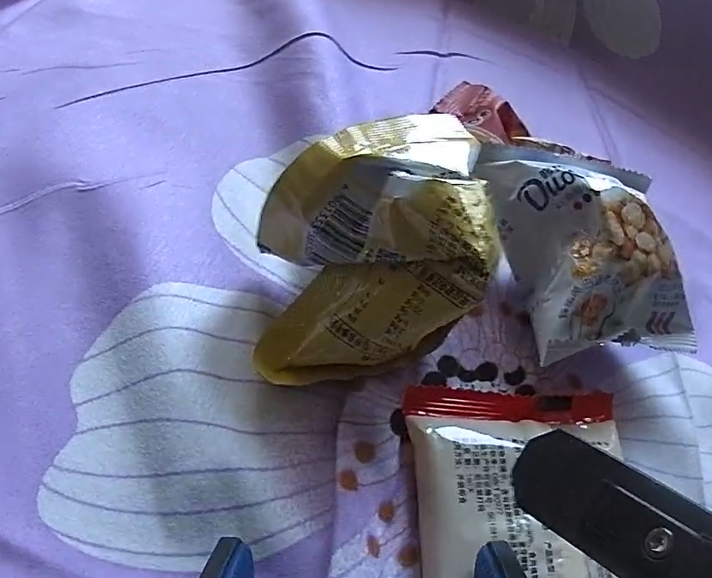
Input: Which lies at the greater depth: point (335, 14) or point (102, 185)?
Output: The more distant is point (335, 14).
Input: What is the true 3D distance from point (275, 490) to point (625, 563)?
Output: 8.0 centimeters or so.
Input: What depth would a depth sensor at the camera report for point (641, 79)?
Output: 37.7 centimeters from the camera.
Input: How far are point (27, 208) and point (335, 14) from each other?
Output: Just about 19.2 centimeters.
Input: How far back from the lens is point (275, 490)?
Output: It's about 11.7 centimeters away.
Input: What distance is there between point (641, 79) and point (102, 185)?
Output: Roughly 41.2 centimeters in a straight line.
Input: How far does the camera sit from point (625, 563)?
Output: About 7.1 centimeters.
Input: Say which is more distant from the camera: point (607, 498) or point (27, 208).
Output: Point (27, 208) is the more distant one.
